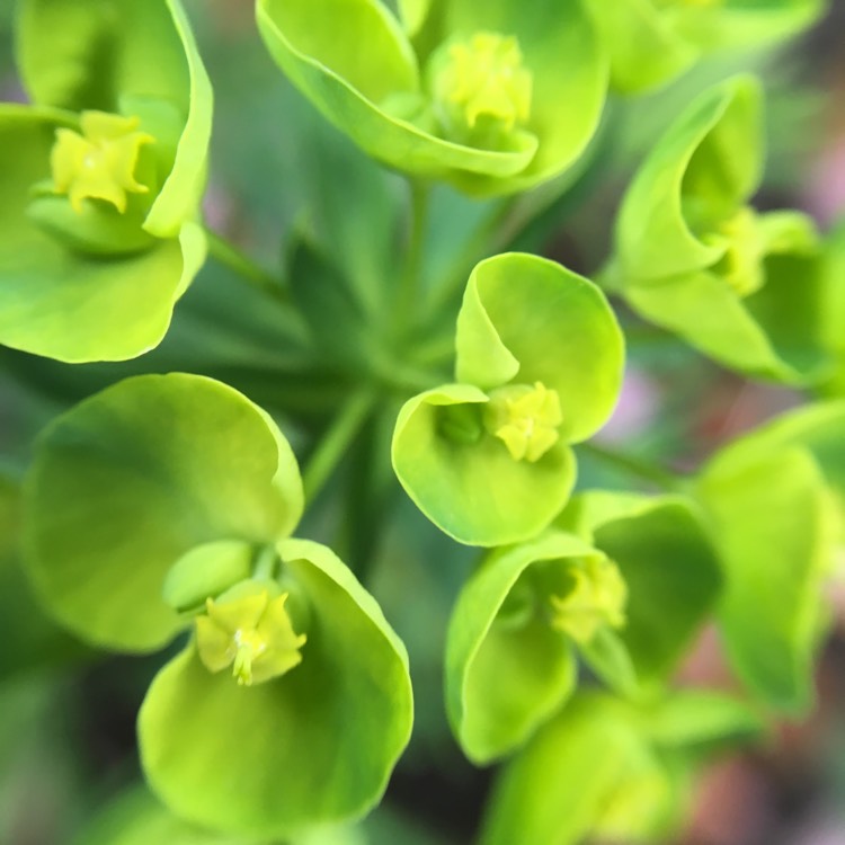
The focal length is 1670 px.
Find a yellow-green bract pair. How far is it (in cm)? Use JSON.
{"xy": [510, 402], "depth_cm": 8.8}
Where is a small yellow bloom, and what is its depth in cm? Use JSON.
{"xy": [249, 637], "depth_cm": 8.4}
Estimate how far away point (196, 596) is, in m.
0.086
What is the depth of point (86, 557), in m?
0.092
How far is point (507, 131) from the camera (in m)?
0.091
